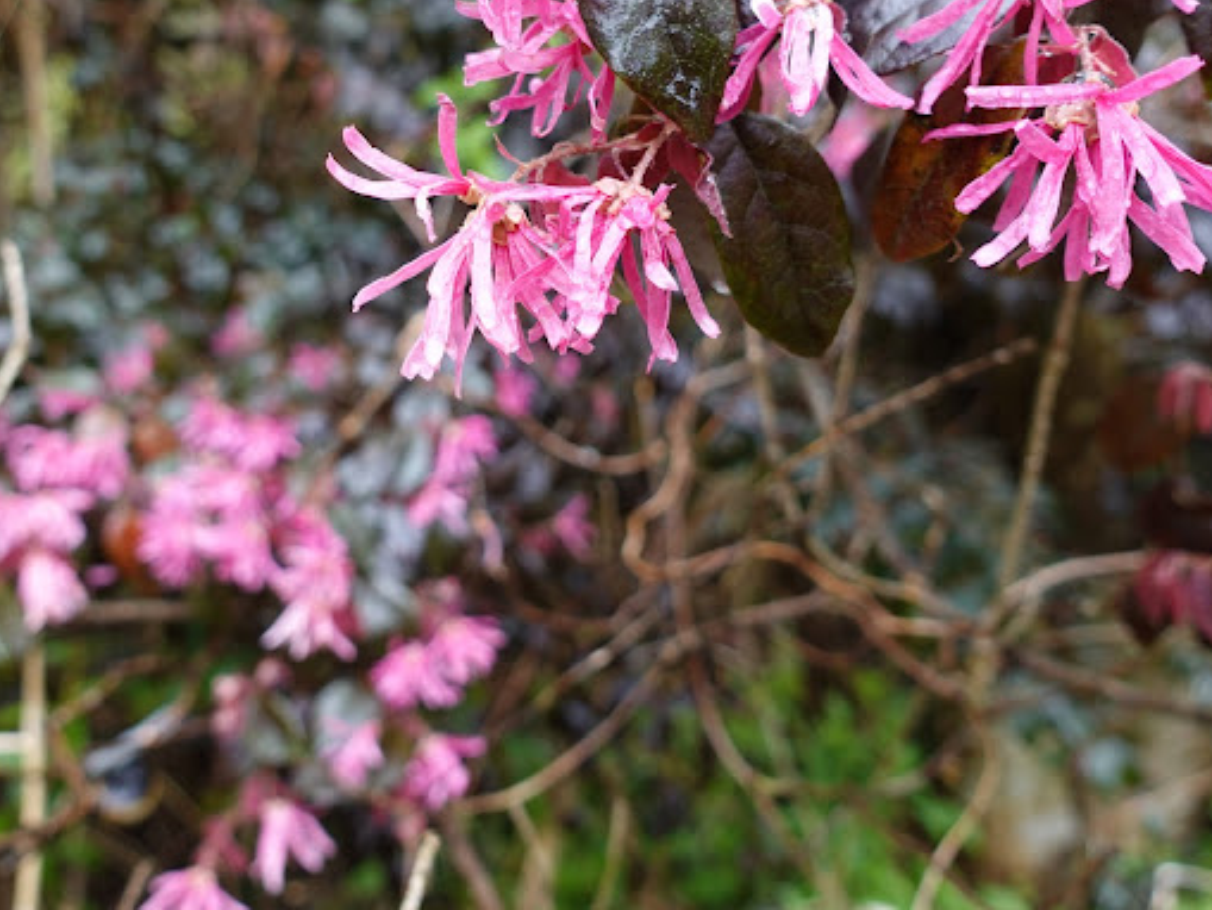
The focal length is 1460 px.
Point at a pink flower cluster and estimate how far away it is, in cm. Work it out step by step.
Pixel: (532, 248)
Opposite edges: (327, 167), (689, 267)
Size in pixels = √((689 − 327)² + (267 − 167)²) = 376 px
True size ≈ 5.3 cm
Distance = focal length × true size / size in pixels = 1460 × 5.3 / 376 = 20.6 cm
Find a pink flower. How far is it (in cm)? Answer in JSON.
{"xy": [1098, 172], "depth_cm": 19.3}
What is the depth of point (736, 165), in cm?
21.2
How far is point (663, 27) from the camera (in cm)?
19.3
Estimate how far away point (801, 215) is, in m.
0.212
